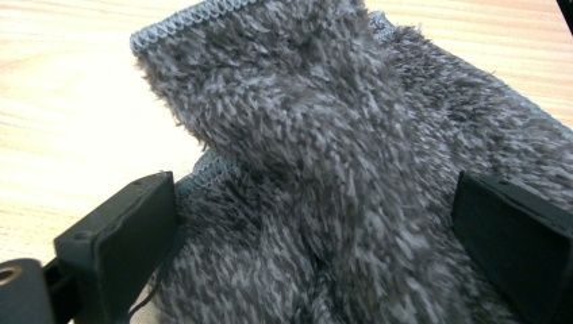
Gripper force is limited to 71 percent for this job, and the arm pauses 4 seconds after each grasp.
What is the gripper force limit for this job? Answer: 71 percent.
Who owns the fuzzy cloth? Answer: I can't tell from the photo.
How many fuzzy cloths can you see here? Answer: There is one fuzzy cloth.
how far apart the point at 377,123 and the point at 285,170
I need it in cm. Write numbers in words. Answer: Two centimetres
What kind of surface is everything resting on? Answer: It is resting on a light surface with a wood-grain look.
